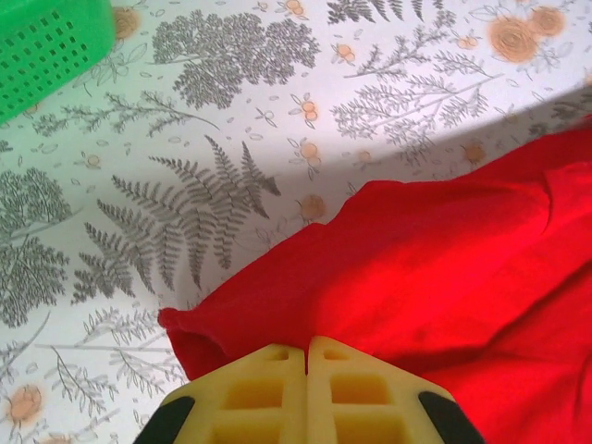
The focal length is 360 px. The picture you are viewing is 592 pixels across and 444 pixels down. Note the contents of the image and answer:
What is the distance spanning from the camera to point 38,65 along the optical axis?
224mm

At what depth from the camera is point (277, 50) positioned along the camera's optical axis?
29.1cm

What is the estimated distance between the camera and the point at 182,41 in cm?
28.5

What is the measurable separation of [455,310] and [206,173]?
19.9 centimetres

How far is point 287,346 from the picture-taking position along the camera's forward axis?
0.279 ft

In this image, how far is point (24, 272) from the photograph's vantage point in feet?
0.78

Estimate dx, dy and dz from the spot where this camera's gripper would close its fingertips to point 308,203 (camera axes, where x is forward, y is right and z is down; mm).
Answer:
(171, 5, -49)

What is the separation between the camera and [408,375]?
7.0 centimetres

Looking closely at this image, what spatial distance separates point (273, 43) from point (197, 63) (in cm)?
6.3

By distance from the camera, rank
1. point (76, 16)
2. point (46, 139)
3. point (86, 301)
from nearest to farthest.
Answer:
1. point (76, 16)
2. point (86, 301)
3. point (46, 139)

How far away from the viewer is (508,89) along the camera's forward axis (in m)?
0.30

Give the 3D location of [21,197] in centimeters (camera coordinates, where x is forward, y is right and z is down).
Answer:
(24.7, -19.2, -1.7)

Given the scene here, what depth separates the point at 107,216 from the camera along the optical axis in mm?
250

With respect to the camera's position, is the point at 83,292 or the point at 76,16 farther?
the point at 83,292

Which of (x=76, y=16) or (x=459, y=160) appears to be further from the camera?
(x=459, y=160)

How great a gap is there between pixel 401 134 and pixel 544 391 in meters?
0.20

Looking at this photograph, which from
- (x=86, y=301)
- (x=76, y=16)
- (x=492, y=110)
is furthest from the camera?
(x=492, y=110)

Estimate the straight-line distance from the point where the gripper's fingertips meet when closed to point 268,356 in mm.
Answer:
17

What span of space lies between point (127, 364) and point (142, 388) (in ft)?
0.06

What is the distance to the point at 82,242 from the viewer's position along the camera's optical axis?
24.4cm

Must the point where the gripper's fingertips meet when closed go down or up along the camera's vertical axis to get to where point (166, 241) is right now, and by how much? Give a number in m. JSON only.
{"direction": "up", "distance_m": 0.021}

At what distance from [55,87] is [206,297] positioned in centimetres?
18.8

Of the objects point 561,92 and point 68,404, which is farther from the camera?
point 561,92

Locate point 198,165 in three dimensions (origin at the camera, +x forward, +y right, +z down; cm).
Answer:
(26.4, -7.4, -4.2)

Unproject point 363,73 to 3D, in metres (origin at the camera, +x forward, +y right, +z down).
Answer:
(0.293, 0.052, -0.122)

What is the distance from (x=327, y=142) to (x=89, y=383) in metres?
0.23

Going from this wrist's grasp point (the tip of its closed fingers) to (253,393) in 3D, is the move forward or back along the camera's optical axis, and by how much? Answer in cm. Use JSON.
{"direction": "back", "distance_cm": 2.1}
